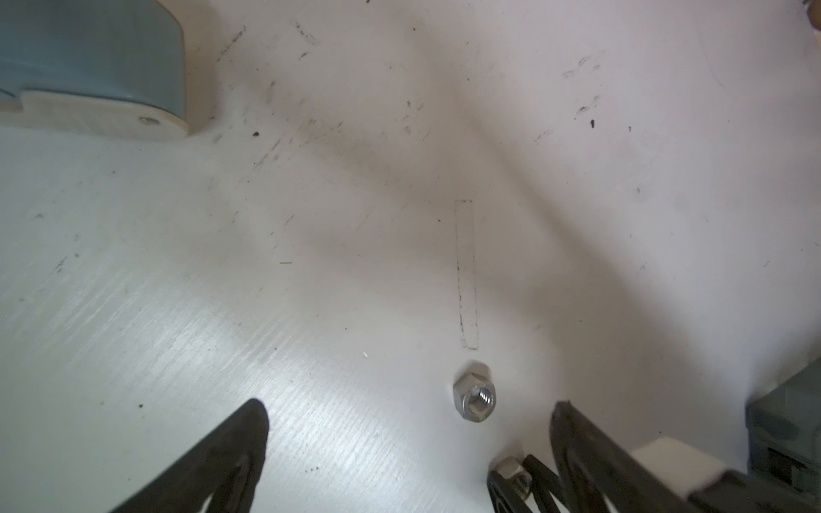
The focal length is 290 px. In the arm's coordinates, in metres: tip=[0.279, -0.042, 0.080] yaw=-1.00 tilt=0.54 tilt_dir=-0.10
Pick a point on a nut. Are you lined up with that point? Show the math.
Nut: pixel (474, 392)
Going straight down, the gripper lands at: (361, 345)
Gap right in the image ≈ 0.068 m
Gap up in the image ≈ -0.033 m
Image right, in the arm's axes = (cos(yaw), sin(yaw)) = (cos(-1.00), sin(-1.00)) = (0.540, -0.841)
Image up, in the arm's axes = (-sin(yaw), cos(yaw)) = (0.841, 0.540)
Move = gap right × image right + gap up × image up = 0.068 × (0.540, -0.841) + (-0.033) × (0.841, 0.540) = (0.009, -0.075) m
New position = tip + move = (0.279, -0.042) + (0.009, -0.075) = (0.288, -0.117) m
Distance to move = √(0.009² + (-0.075)²) = 0.076 m
Lined up (within 0.02 m)? 0.076 ≥ 0.02, so no
